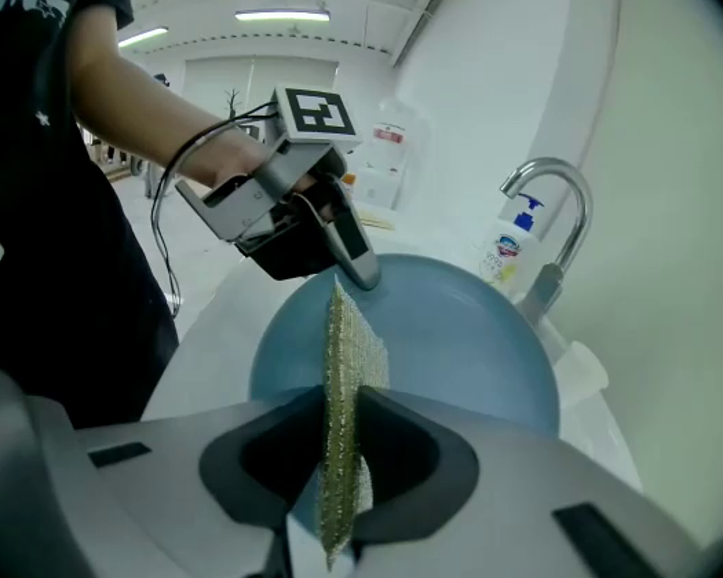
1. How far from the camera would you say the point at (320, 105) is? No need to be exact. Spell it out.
thirteen centimetres
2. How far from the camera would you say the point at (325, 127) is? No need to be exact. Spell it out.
thirteen centimetres
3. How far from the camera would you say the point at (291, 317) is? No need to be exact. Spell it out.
sixteen centimetres
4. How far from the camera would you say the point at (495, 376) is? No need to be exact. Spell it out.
seventeen centimetres
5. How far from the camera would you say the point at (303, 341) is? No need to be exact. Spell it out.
sixteen centimetres
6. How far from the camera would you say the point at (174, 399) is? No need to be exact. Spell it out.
eleven centimetres
